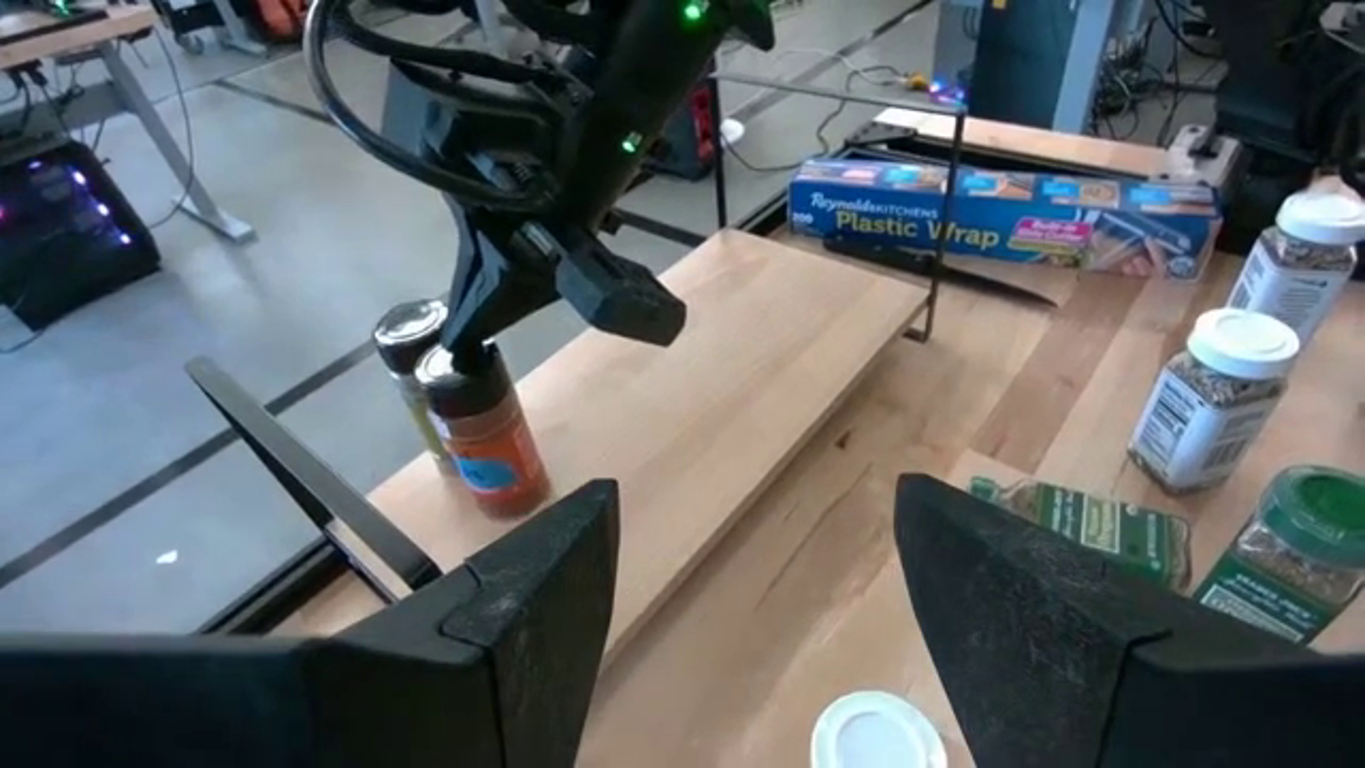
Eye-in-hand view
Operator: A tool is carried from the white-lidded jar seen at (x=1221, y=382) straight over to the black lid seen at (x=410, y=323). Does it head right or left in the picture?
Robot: Left
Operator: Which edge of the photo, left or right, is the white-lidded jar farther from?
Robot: Left
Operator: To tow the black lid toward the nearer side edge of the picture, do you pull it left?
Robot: Yes
